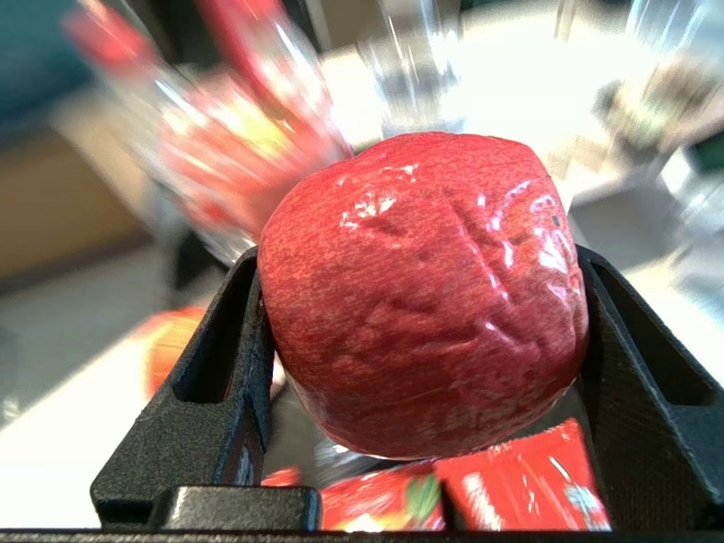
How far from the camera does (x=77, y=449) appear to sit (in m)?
0.438

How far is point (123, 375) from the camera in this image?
473 millimetres

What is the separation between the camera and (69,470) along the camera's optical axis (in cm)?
42.8

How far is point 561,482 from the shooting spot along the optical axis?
28.3 cm

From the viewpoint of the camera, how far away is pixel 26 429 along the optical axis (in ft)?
1.492

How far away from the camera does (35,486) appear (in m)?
0.422

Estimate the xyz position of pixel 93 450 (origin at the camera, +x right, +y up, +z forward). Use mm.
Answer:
(-234, -156, 434)

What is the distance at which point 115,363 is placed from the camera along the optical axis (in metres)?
0.483

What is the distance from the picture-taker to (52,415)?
461mm

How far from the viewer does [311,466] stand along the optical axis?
0.348m
